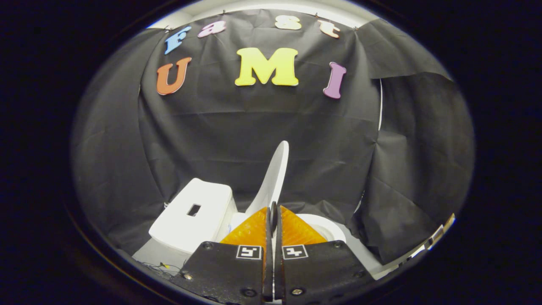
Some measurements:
Distance, the white tank located at (192, 214) to the surface at (301, 56)? (Unit: centimetres) Answer: Approx. 106.7 cm
Could you estimate how far the surface at (237, 131) is from the camera? (Unit: centimetres) Answer: Approx. 88.2 cm
how much further is the surface at (347, 109) than the surface at (184, 238) from the cam
(Unit: centimetres) Answer: Approx. 56.4 cm
In this picture, how far from the camera is the white tank located at (192, 214)? (Unit: centimetres) Answer: Approx. 33.4 cm
Where along the depth axis is the surface at (267, 135), counting from the camera? (Unit: centimetres) Answer: Approx. 90.1 cm
Tell me how far it is between the surface at (267, 135) and the surface at (347, 109). (Unit: centimetres) Answer: Approx. 59.3 cm
